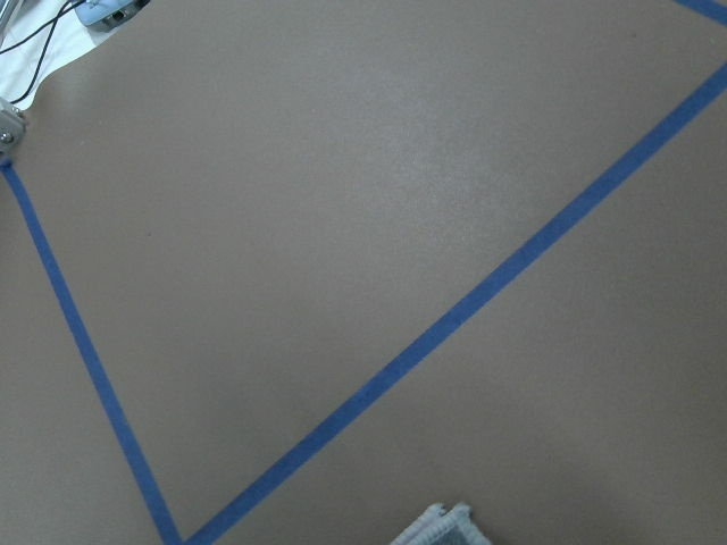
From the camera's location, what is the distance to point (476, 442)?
0.239 m

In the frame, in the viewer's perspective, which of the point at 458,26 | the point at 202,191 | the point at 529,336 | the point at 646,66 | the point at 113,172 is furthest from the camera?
the point at 113,172

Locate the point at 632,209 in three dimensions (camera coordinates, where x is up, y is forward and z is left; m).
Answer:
(0.030, 0.253, -0.130)

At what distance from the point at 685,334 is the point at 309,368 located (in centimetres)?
17.8

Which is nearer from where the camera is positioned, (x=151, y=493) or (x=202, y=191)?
(x=151, y=493)

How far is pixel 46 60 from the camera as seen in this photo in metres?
0.627

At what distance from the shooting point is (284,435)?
271mm

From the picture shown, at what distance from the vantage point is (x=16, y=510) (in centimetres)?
31.0

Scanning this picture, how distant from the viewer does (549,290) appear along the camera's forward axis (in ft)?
0.829

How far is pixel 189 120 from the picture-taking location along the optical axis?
0.384 meters

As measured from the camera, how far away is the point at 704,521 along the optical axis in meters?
0.201

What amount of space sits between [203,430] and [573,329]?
19.9 centimetres

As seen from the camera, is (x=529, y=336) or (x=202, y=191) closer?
(x=529, y=336)

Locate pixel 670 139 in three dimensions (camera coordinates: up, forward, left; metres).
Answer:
(0.065, 0.259, -0.152)

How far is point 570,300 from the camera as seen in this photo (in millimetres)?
248

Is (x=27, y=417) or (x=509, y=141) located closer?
(x=509, y=141)

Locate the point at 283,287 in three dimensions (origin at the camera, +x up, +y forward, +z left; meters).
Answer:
(-0.010, 0.304, 0.047)

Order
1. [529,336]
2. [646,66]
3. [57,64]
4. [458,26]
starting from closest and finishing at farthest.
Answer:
[529,336], [646,66], [458,26], [57,64]

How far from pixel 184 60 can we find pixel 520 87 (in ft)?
0.862

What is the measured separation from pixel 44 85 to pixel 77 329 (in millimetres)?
254

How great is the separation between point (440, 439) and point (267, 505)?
3.66 inches

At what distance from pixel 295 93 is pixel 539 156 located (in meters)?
0.171

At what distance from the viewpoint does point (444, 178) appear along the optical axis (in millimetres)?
294
